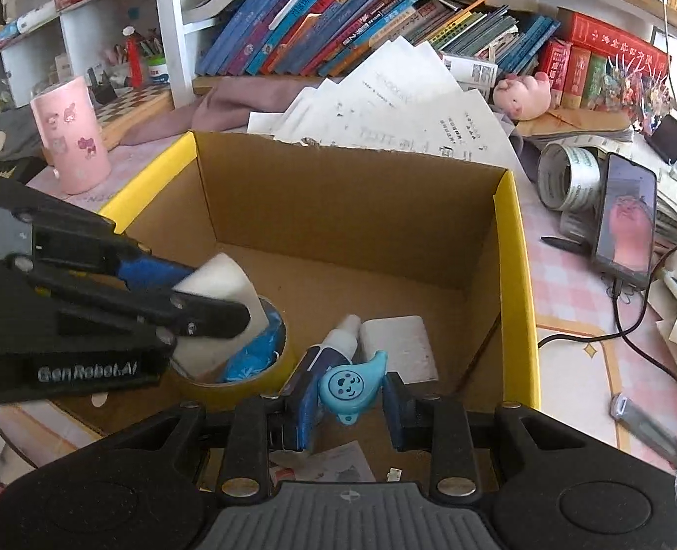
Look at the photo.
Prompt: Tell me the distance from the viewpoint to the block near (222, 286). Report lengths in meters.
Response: 0.162

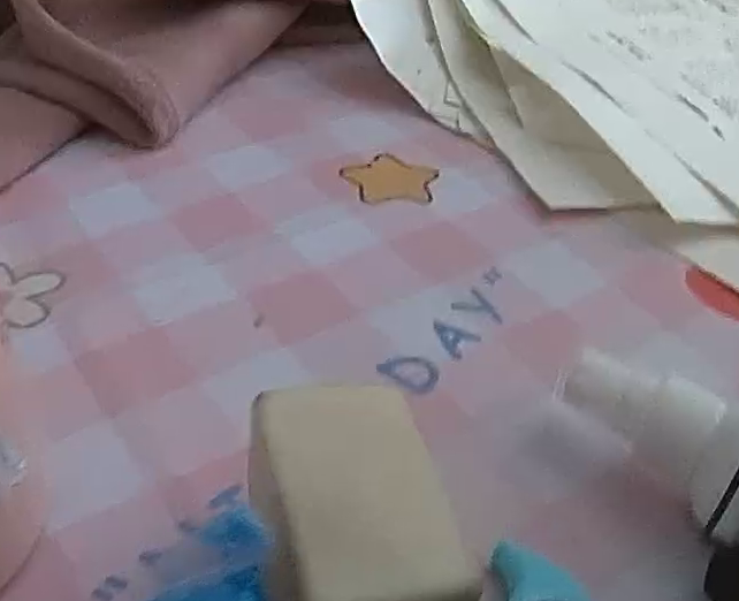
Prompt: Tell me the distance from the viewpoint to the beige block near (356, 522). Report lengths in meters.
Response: 0.134

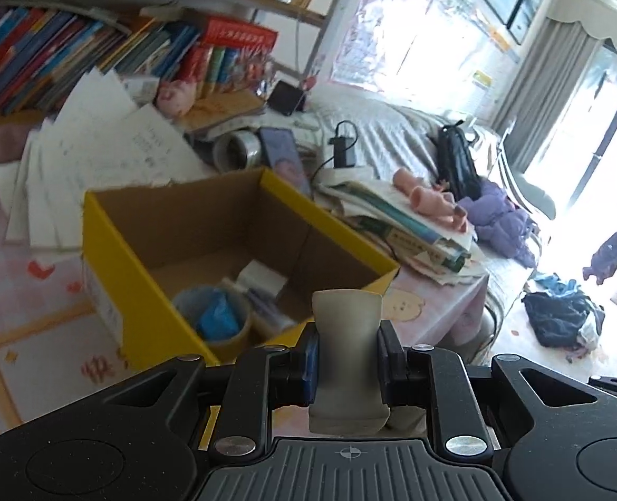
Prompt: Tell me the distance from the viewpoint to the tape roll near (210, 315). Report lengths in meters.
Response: 0.377

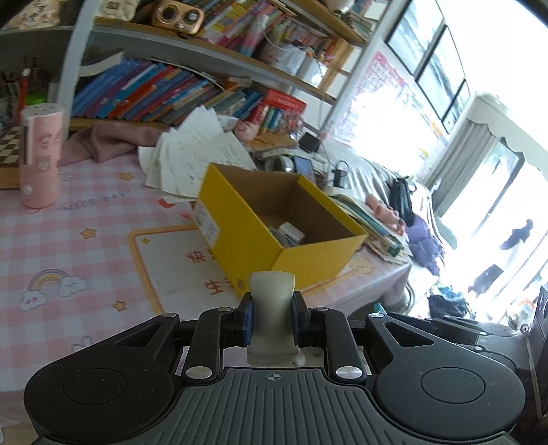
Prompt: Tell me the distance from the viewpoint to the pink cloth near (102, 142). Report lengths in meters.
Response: 0.478

